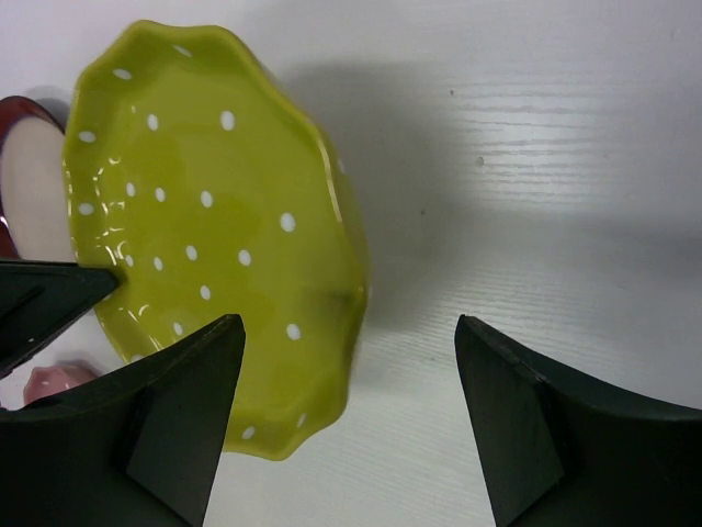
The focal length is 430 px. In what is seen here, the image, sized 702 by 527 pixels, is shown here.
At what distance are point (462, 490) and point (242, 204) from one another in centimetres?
20.6

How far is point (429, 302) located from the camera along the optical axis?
9.37 inches

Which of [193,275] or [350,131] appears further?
[350,131]

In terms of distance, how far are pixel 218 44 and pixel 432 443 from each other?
0.763 ft

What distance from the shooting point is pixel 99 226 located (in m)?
0.24

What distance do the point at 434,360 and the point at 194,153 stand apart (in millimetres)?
165

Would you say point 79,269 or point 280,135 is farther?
point 79,269

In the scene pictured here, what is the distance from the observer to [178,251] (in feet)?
0.71

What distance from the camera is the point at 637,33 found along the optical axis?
16.9 centimetres

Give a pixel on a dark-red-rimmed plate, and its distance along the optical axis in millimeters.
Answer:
(27, 175), 406 millimeters

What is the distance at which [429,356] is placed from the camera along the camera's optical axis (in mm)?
245

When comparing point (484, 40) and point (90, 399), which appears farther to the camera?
point (484, 40)

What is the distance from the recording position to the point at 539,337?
0.698 ft

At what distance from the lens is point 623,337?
19.4 cm

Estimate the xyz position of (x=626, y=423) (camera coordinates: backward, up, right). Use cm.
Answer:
(-5.6, -2.1, 3.6)

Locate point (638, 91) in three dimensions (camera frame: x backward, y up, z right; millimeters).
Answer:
(-173, 69, 118)

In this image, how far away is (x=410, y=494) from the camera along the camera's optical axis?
27.2 cm
